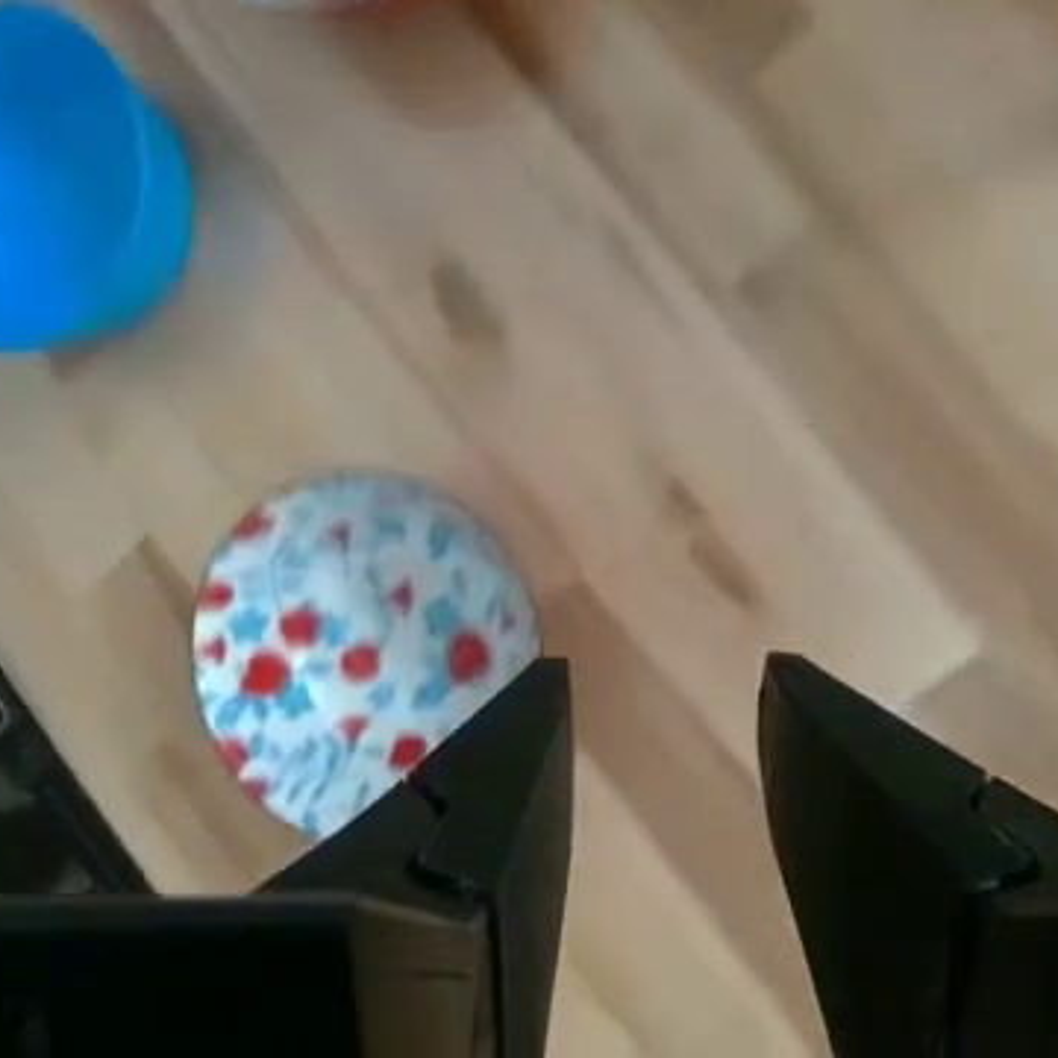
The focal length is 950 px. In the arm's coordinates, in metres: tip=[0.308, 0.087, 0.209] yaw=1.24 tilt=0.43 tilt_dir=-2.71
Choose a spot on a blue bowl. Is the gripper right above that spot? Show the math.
Blue bowl: at (27, 186)
Going straight down, the gripper lands at: (810, 551)
Error right in the image ≈ -0.305 m
Error up in the image ≈ 0.138 m
Image right, in the arm's axes = (cos(yaw), sin(yaw)) = (cos(1.24), sin(1.24)) = (0.325, 0.946)
Image up, in the arm's axes = (-sin(yaw), cos(yaw)) = (-0.946, 0.325)
Move = error right × image right + error up × image up = -0.305 × (0.325, 0.946) + 0.138 × (-0.946, 0.325) = (-0.230, -0.244) m
New position = tip + move = (0.308, 0.087) + (-0.230, -0.244) = (0.078, -0.157) m
Length of the move = √((-0.230)² + (-0.244)²) = 0.335 m
Lined up (within 0.02 m)? 0.335 ≥ 0.02, so no
